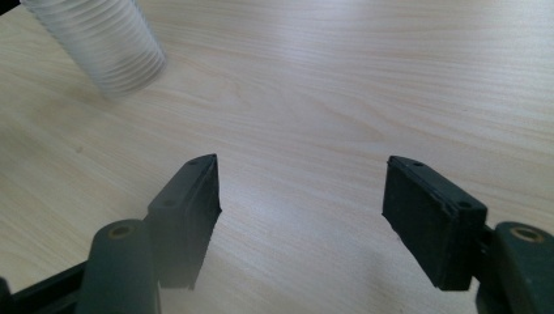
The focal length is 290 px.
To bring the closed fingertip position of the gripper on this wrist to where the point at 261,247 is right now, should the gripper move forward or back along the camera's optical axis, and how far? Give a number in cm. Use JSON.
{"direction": "forward", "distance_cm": 3.2}

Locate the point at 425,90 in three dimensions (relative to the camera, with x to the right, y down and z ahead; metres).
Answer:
(0.097, -0.043, 0.184)

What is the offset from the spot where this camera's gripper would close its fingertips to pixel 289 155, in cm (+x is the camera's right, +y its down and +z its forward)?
(-0.1, -0.8, 6.3)

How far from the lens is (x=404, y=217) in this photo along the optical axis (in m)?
0.090

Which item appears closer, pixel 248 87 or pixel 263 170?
pixel 263 170

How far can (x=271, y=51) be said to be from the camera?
0.243 metres

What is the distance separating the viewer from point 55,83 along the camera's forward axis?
0.932 ft

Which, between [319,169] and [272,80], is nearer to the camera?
[319,169]

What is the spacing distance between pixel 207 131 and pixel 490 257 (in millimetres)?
173

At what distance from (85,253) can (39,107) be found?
0.181 m

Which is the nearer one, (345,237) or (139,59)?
(345,237)

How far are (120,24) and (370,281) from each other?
245 mm

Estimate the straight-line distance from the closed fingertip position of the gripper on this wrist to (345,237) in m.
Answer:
0.049

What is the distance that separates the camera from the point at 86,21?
205 millimetres

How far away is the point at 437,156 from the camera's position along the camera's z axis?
156 millimetres

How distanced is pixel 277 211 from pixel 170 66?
0.183m

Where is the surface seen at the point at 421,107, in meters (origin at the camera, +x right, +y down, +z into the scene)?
(0.091, -0.030, 0.177)

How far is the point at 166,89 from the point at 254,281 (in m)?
0.177

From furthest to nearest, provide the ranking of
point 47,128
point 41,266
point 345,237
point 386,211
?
point 47,128 → point 41,266 → point 345,237 → point 386,211

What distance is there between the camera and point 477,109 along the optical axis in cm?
16.9

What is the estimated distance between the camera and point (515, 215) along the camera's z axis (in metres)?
0.130

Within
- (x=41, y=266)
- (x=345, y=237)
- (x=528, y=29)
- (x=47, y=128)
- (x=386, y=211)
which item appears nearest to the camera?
(x=386, y=211)

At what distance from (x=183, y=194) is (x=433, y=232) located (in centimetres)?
6.7

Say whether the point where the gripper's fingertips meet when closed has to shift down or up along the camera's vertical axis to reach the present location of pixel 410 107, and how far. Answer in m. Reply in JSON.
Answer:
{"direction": "up", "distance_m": 0.037}

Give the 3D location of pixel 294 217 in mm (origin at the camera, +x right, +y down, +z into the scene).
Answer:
(10, 32, 150)

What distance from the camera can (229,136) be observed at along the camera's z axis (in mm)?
194

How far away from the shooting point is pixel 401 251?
13.0 centimetres
